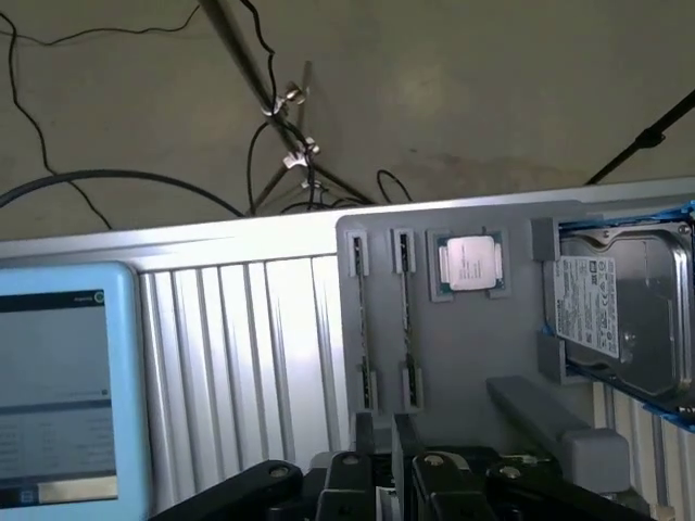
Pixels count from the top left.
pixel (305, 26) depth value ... 46.7 inches
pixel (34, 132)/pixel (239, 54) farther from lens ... pixel (34, 132)
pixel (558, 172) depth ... 47.5 inches
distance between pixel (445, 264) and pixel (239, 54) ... 9.9 inches
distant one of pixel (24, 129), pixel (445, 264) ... pixel (24, 129)
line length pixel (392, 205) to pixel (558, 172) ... 41.2 inches
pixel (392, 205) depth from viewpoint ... 14.0 inches
